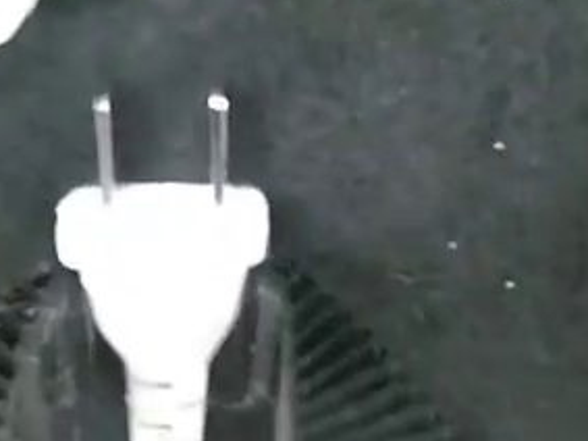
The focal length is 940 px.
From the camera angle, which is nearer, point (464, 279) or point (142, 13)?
point (142, 13)

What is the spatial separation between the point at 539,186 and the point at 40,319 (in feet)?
0.207

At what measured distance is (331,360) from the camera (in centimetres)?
10.8

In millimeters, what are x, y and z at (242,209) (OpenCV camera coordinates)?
(-6, -1, 115)

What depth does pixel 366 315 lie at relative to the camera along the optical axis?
0.128 meters

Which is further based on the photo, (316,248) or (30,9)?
(316,248)

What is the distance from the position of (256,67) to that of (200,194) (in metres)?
0.017

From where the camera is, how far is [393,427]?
0.327 feet

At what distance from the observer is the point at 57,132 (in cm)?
11.2

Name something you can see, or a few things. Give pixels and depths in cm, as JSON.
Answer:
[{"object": "white two-prong plug", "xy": [161, 258], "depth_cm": 11.2}]

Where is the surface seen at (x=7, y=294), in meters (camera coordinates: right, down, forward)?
(-0.036, 0.010, 0.118)

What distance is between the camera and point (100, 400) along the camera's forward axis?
5.10 inches

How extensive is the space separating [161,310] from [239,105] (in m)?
0.026

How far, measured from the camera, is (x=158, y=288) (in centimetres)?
11.2

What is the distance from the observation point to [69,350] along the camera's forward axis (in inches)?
4.57

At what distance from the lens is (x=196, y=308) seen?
113mm
